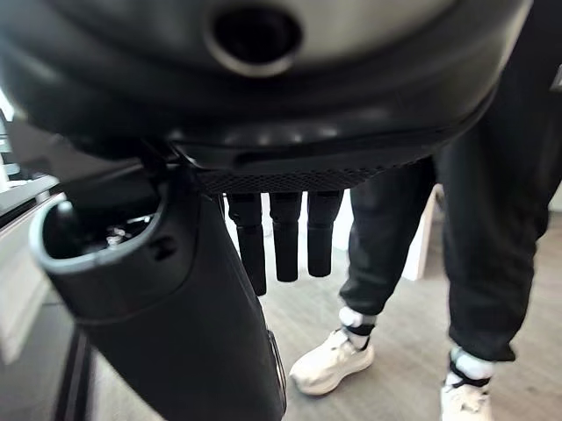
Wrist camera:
**From this vantage point, how far off is pixel (x=116, y=120)? Tell me briefly.**
Somewhere near 4.9 cm.

**what depth is pixel (x=319, y=317) at
Answer in a sentence.**
The camera is 95.8 cm from pixel (x=319, y=317).

**Compared with pixel (x=532, y=381), is pixel (x=64, y=147) closer to the camera? Answer yes or no.**
Yes

